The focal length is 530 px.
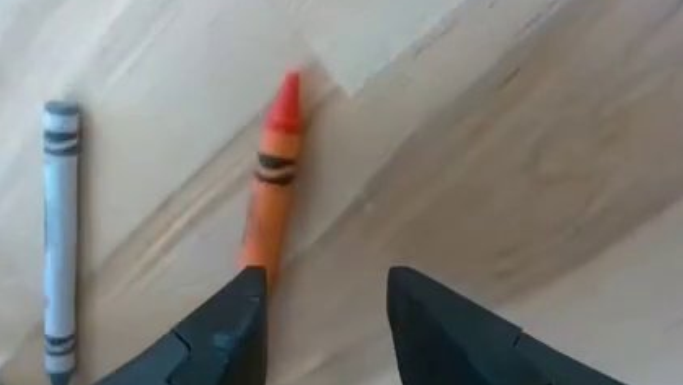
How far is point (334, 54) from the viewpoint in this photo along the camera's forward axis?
0.365ft

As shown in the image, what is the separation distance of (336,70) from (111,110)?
0.193ft

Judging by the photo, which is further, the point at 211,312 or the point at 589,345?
the point at 589,345

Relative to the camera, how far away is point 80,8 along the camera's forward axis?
123 millimetres

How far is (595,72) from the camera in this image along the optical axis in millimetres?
101

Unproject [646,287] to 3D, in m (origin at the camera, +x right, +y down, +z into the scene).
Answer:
(0.059, 0.019, 0.107)

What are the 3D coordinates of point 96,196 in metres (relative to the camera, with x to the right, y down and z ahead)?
(-0.066, 0.001, 0.136)

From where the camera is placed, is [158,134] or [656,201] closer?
[656,201]

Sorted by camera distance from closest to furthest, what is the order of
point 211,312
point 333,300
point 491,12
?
1. point 211,312
2. point 491,12
3. point 333,300

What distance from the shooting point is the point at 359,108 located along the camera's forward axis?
0.11m

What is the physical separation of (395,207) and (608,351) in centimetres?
5.2

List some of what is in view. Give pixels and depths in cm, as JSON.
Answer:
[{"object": "thin orange crayon", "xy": [271, 177], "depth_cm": 11.8}, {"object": "grey crayon", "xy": [57, 243], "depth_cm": 13.8}]

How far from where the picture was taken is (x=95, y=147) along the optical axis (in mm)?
132

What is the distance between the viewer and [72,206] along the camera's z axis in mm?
137

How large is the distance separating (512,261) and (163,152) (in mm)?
84

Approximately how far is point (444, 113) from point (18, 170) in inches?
4.58

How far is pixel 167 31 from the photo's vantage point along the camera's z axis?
0.12 metres

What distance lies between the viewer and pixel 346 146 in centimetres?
11.5
